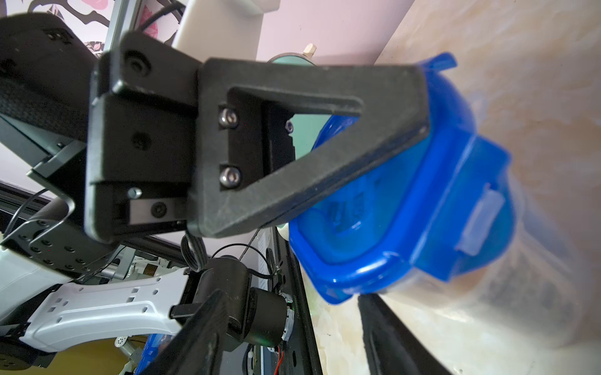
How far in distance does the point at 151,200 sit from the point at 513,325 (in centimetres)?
20.9

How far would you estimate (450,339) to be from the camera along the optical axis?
0.15 metres

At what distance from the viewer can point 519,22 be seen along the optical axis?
0.20 metres

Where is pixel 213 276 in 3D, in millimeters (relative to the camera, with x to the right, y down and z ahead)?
(-100, 112, 264)

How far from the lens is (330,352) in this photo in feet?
0.77

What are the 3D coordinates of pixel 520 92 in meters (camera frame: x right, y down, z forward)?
(0.193, -0.070, 0.178)

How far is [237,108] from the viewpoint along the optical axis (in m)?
0.08

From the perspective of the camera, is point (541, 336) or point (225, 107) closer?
point (225, 107)

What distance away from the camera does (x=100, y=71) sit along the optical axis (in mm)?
74

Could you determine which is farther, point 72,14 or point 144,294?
point 72,14

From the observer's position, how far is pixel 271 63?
0.245ft

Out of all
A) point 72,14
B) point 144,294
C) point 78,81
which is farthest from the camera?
point 72,14

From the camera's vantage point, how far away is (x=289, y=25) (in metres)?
0.44

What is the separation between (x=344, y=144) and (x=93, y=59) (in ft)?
0.52

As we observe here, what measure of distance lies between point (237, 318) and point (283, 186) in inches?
9.21

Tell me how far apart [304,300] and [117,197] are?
0.29 metres

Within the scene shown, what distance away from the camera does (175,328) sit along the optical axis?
239 millimetres

